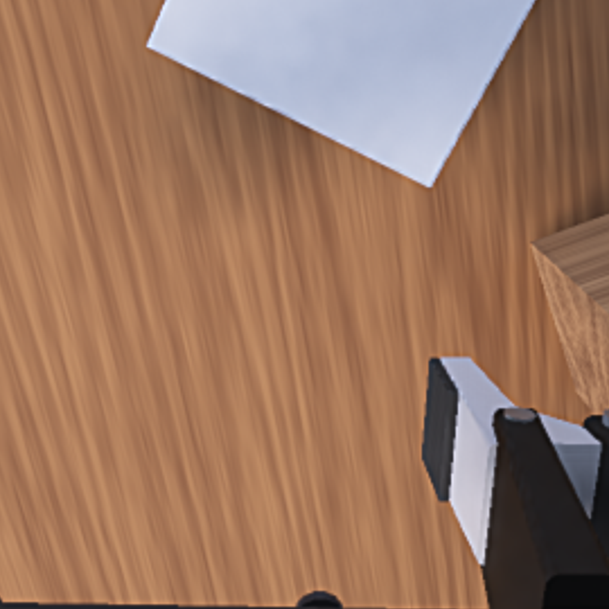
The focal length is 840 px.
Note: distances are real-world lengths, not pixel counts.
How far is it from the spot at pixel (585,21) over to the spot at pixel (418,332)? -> 3.7 inches.
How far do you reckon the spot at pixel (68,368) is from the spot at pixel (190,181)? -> 2.7 inches.
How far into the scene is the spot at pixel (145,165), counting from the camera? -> 9.0 inches.
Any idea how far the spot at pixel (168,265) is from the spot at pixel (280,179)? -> 1.6 inches.
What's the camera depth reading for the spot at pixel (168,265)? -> 9.4 inches.
